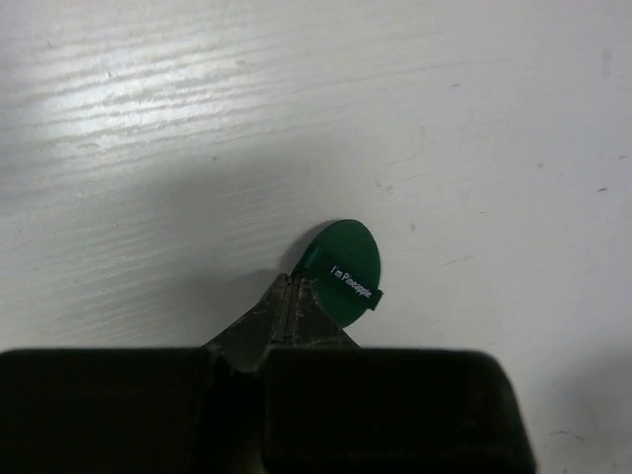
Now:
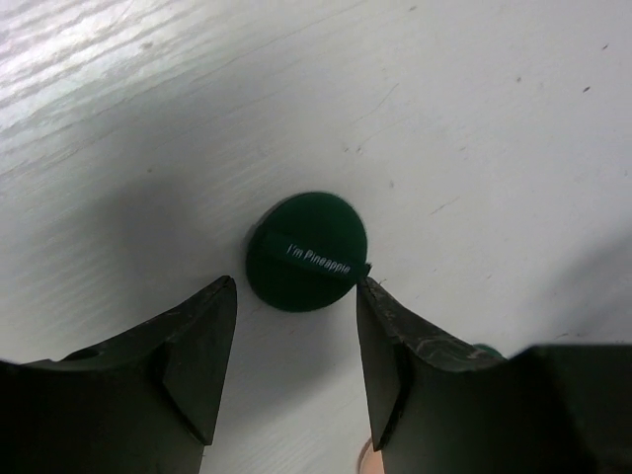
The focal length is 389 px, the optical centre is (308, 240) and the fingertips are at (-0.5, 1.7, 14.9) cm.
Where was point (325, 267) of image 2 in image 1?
[354, 289]
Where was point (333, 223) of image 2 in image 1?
[357, 245]
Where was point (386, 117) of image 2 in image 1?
[418, 167]
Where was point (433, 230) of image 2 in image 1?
[443, 280]
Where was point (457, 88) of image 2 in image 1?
[484, 158]
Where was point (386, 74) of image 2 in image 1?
[424, 132]
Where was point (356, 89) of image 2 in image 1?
[397, 139]
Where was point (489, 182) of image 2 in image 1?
[502, 249]
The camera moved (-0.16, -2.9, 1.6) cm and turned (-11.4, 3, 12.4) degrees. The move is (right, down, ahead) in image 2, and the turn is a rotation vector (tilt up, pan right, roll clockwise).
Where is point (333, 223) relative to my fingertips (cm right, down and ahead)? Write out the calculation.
Match in image 1: (357, 245)
Lens distortion: small
With the camera's turn undone = (357, 245) rotated by (11.4, -3, -12.4) degrees = (329, 159)
Shift in y = 159 − 223 = -64 px
Pixels from centre = 159 − 240 = -81 px
Depth = (focal length × move down − pixels from centre × move ahead) / shift = (389 × (-2.9) − (-81) × 1.6) / (-64) = (-1128.1 − (-129.6)) / (-64) = -998.5 / (-64) = 15.6 cm
Right of the camera = (x − centre x) × depth / focal length = (333 − 308) × 15.6 / 389 = 1.0 cm
Down from the camera = (y − centre y) × depth / focal length = (223 − 240) × 15.6 / 389 = -0.7 cm
From the fingertips = (right, down, depth) − fingertips = (1.0, -0.7, 15.6) − (-0.5, 1.7, 14.9) = (1.5, -2.4, 0.7) cm
Would closing now pinch that exact spot? no
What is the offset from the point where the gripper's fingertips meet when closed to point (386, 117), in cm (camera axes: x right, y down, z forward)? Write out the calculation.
Match in image 1: (418, 167)
Lens distortion: small
With the camera's turn undone = (418, 167) rotated by (11.4, -3, -12.4) degrees = (375, 63)
Shift in y = 63 − 117 = -54 px
Pixels from centre = 63 − 240 = -177 px
Depth = (focal length × move down − pixels from centre × move ahead) / shift = (389 × (-2.9) − (-177) × 1.6) / (-54) = (-1128.1 − (-283.2)) / (-54) = -844.9 / (-54) = 15.6 cm
Right of the camera = (x − centre x) × depth / focal length = (386 − 308) × 15.6 / 389 = 3.1 cm
Down from the camera = (y − centre y) × depth / focal length = (117 − 240) × 15.6 / 389 = -4.9 cm
From the fingertips = (right, down, depth) − fingertips = (3.1, -4.9, 15.6) − (-0.5, 1.7, 14.9) = (3.6, -6.6, 0.7) cm
Would closing now pinch that exact spot? no
